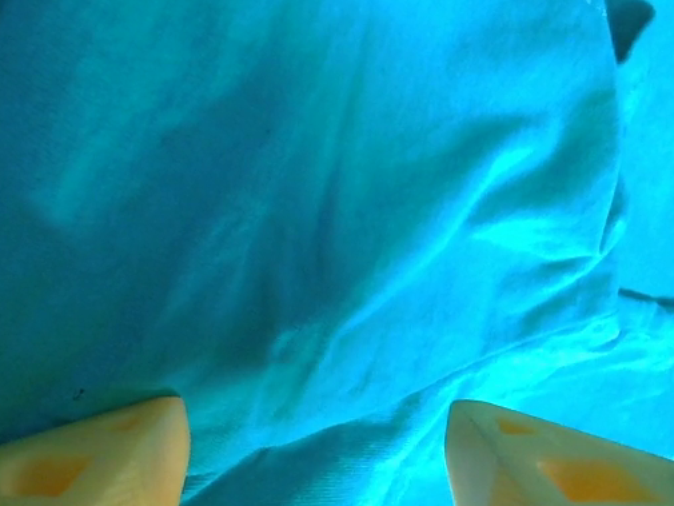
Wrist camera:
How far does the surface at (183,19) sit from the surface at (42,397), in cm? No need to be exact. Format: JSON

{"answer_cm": 6}

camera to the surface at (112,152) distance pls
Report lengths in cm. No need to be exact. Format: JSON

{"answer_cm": 8}

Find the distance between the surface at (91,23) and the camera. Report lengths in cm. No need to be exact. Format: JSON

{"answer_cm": 7}

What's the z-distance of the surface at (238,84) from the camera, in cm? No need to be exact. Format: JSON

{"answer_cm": 9}

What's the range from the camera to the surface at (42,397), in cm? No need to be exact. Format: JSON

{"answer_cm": 8}

